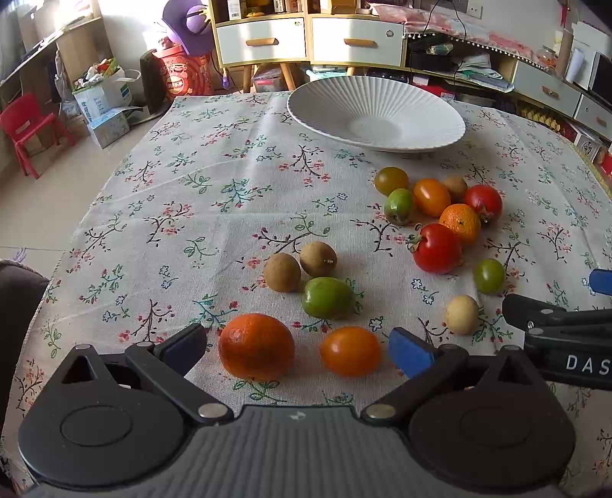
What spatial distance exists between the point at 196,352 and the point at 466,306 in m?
0.16

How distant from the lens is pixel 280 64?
99.8cm

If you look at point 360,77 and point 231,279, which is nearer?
point 231,279

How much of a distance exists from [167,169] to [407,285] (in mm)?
283

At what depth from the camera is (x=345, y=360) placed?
14.8 cm

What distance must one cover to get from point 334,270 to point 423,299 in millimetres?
69

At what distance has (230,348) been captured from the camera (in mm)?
143

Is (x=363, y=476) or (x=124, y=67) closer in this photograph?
(x=363, y=476)

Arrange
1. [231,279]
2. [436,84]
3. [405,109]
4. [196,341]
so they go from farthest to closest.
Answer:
[436,84] → [405,109] → [231,279] → [196,341]

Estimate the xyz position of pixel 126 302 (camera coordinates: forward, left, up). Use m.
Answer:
(0.200, 0.139, -0.033)

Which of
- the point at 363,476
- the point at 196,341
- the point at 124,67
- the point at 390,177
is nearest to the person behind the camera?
the point at 363,476

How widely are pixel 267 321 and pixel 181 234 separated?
5.34 inches

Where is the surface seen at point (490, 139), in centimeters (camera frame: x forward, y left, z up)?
(31.3, -27.9, 17.7)

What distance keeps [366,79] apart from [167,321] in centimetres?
39.1

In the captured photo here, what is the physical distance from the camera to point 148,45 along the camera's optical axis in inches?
41.51

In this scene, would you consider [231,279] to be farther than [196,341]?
Yes

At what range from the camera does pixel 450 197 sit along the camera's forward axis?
21.6cm

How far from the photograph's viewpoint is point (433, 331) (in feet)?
0.57

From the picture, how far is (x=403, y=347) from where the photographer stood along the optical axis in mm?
120

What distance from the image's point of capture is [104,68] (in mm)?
956

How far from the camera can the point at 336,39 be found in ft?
2.80

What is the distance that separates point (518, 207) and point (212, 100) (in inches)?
18.88

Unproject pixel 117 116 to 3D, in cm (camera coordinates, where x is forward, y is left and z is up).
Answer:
(104.4, 87.2, 70.4)
